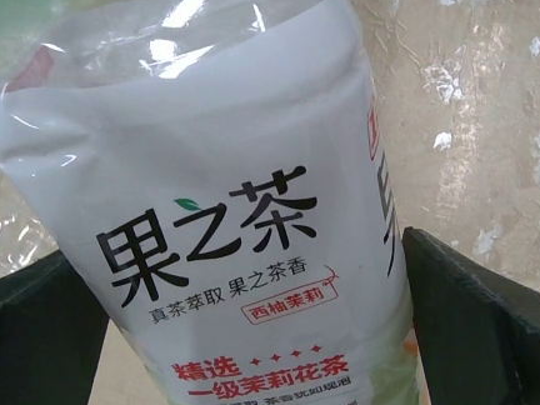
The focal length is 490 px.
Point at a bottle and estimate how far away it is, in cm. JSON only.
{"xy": [176, 106], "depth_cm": 8.4}
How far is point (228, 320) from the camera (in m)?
0.107
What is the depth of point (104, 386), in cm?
28.5
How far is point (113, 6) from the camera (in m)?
0.088
